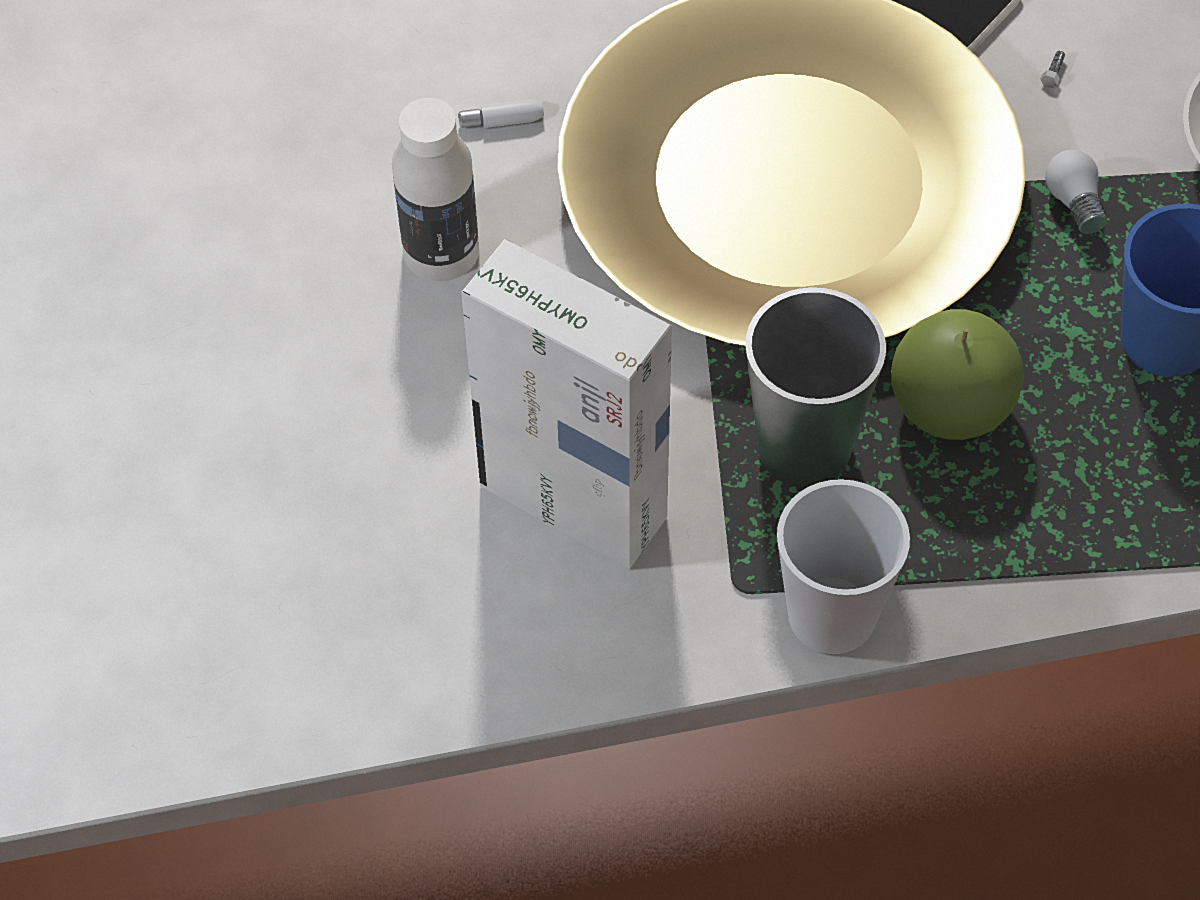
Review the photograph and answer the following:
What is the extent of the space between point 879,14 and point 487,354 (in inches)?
15.76

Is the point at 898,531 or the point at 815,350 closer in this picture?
the point at 898,531

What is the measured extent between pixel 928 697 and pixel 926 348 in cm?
79.6

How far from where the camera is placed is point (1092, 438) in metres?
1.388

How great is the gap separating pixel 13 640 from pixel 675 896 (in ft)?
2.642

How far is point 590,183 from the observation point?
1459mm

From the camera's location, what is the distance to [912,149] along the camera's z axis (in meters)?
1.487

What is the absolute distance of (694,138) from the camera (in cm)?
149.3

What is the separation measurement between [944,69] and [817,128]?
0.082 metres

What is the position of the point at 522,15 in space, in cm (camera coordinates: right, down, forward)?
(-4.7, -26.1, 155.2)

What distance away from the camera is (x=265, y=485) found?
4.532 feet

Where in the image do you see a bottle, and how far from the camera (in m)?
(435, 192), 1.381 m

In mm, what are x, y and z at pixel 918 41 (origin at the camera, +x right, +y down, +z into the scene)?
(186, -239, 1510)

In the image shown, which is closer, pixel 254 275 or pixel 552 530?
pixel 552 530

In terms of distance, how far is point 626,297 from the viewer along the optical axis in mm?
1443

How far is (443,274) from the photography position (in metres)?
1.445

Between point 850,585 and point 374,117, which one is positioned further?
point 374,117

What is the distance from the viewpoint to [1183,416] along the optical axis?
1395 millimetres

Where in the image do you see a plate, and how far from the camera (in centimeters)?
[790, 160], 148.4 centimeters
